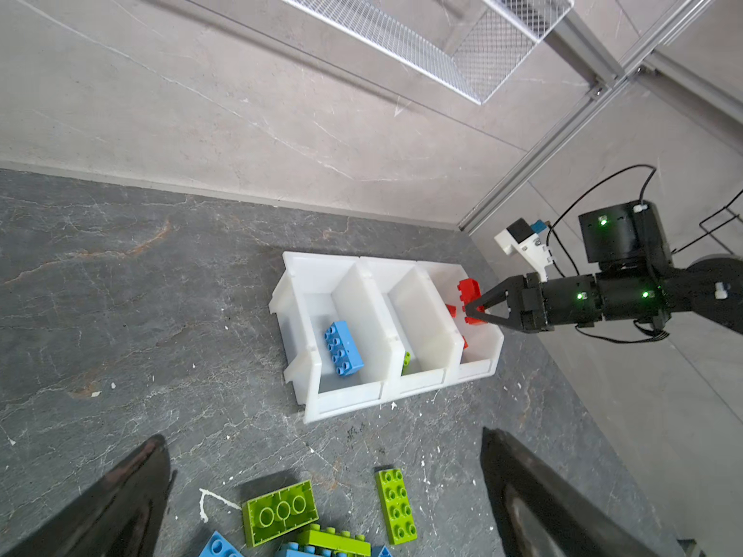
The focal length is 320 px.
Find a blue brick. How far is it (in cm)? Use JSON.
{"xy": [342, 348], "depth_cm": 42.1}
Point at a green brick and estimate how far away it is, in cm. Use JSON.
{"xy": [313, 537], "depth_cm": 28.4}
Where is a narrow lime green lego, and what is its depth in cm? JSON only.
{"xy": [281, 511], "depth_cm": 29.9}
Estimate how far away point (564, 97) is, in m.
0.687
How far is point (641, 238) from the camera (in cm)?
35.5
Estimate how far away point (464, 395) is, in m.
0.523
